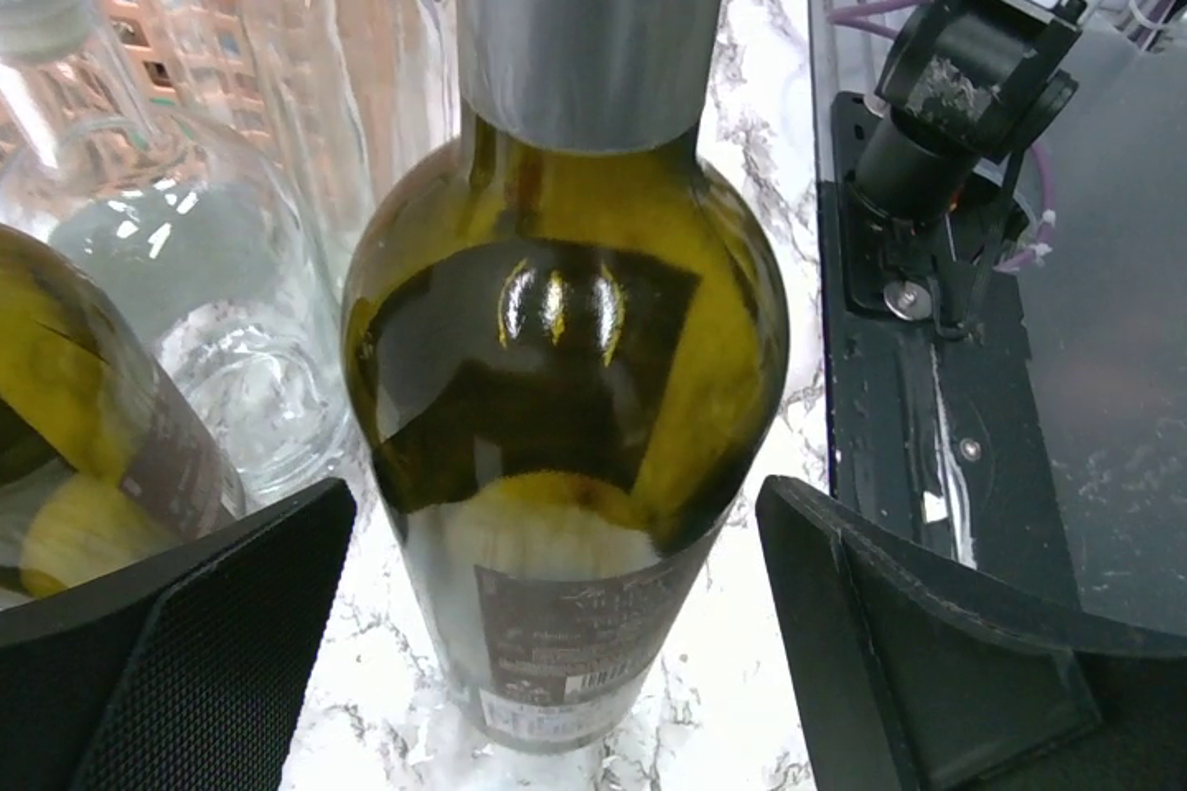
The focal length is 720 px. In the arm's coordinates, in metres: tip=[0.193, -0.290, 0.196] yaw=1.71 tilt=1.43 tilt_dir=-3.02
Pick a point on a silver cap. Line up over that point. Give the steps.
Silver cap: pixel (584, 70)
Going straight down, the gripper lands at: (553, 494)
Gap right in the picture: about -0.003 m
Gap up in the picture: about 0.003 m
Picture right, in the arm's axes = (cos(yaw), sin(yaw)) = (cos(1.71), sin(1.71)) = (-0.139, 0.990)
Picture up, in the arm's axes = (-sin(yaw), cos(yaw)) = (-0.990, -0.139)
Move = gap right * picture right + gap up * picture up = -0.003 * (-0.139, 0.990) + 0.003 * (-0.990, -0.139) = (-0.003, -0.003) m
Goal = tip + move = (0.193, -0.290) + (-0.003, -0.003) = (0.190, -0.293) m
Distance to move = sqrt((-0.003)^2 + (-0.003)^2) = 0.004 m
Lined up before moving (within 0.02 m)? 0.004 < 0.02, so yes
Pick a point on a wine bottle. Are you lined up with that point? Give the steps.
Wine bottle: pixel (60, 473)
Going straight down, the gripper lands at: (553, 494)
Gap right in the picture: about -0.103 m
Gap up in the picture: about 0.003 m
Picture right, in the arm's axes = (cos(yaw), sin(yaw)) = (cos(1.71), sin(1.71)) = (-0.139, 0.990)
Picture up, in the arm's axes = (-sin(yaw), cos(yaw)) = (-0.990, -0.139)
Move = gap right * picture right + gap up * picture up = -0.103 * (-0.139, 0.990) + 0.003 * (-0.990, -0.139) = (0.011, -0.102) m
Goal = tip + move = (0.193, -0.290) + (0.011, -0.102) = (0.204, -0.392) m
Distance to move = sqrt(0.011^2 + (-0.102)^2) = 0.103 m
Lined up (within 0.02 m)? 0.103 >= 0.02, so no
